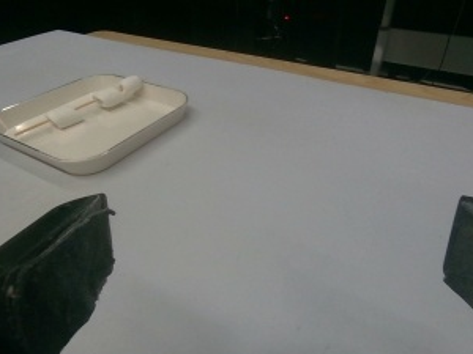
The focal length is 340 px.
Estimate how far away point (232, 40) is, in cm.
165.4
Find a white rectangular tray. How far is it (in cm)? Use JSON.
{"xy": [81, 148], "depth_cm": 30.7}
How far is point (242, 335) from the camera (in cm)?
17.2
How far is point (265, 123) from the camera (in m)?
0.342
